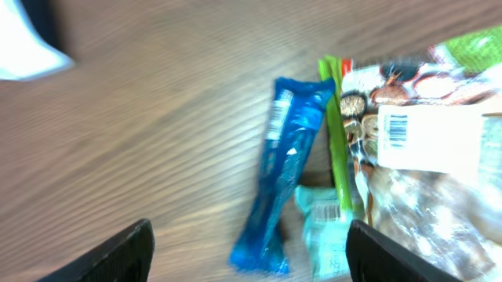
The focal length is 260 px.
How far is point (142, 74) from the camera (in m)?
0.283
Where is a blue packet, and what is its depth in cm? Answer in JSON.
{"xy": [302, 97], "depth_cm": 22.7}
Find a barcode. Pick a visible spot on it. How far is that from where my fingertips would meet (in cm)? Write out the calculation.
Where the fingertips would meet: at (248, 233), depth ≈ 9.5 cm
Barcode: at (398, 121), depth ≈ 15.9 cm
Forward = object depth − fingertip depth = 15.9 − 9.5 = 6.4 cm
Right of the fingertips ≈ 9.4 cm
Down from the fingertips ≈ -4.7 cm
Distance = √(forward² + right² + down²) = √(6.4² + 9.4² + (-4.7)²) = 12.3 cm
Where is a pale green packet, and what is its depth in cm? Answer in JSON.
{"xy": [326, 225], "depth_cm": 22.9}
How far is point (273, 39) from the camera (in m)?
0.263
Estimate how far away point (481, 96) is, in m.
0.142
